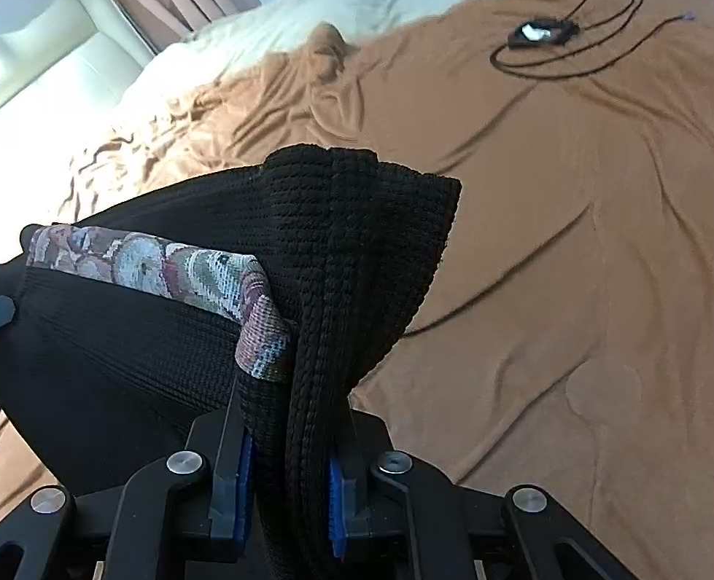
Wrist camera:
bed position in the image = (622, 243)
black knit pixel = (351, 252)
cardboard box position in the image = can't see any cardboard box
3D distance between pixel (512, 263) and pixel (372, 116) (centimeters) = 34.3
